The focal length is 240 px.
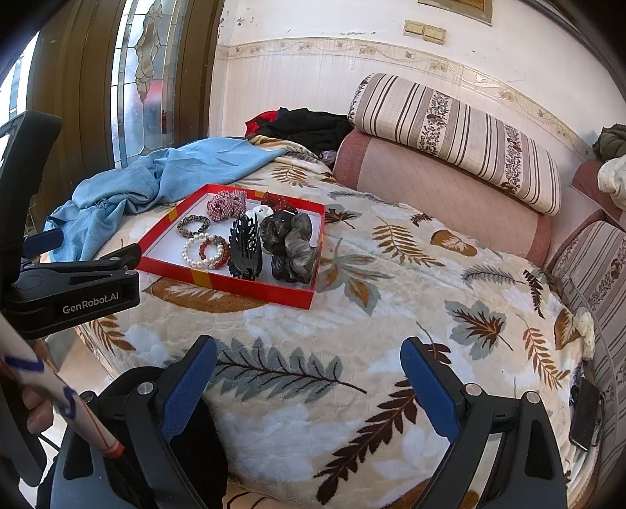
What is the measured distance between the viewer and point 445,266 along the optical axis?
0.426 meters

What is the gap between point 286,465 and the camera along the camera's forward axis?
15.6 centimetres

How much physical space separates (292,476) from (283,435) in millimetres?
41

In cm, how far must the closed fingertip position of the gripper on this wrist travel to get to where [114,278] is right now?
11.6

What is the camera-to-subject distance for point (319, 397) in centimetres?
20.5

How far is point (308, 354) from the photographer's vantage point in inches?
9.40

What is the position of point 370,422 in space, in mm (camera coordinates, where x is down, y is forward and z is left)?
(143, 189, -58)

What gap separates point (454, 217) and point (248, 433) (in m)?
0.725

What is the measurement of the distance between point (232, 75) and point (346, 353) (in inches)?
56.93

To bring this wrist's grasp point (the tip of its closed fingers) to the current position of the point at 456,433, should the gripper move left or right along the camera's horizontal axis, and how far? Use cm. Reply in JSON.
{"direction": "right", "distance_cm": 4.9}

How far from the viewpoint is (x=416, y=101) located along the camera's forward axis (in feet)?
1.820

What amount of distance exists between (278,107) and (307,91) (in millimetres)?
177

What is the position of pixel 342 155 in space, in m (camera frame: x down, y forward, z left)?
(-0.378, 0.722, -0.111)

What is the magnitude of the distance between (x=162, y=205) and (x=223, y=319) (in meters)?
0.337

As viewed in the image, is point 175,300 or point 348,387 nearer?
point 348,387

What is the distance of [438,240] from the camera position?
50.0 cm

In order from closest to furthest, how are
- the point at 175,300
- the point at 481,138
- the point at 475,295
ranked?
the point at 175,300 → the point at 475,295 → the point at 481,138

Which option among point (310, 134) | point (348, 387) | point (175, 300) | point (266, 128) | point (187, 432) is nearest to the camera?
point (187, 432)

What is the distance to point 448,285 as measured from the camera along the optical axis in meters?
0.382

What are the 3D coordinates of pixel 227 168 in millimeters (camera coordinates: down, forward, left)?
(-289, 612, 233)

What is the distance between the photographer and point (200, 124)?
1.059m

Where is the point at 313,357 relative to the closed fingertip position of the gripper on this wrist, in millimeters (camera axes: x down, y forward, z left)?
(53, 108, -4)

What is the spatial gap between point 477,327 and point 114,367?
52.1 centimetres

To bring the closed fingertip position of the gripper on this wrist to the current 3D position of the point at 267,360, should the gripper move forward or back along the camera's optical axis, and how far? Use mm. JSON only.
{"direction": "forward", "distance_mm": 98}

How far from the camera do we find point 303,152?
0.744 metres

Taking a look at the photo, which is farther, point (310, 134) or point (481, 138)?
point (310, 134)
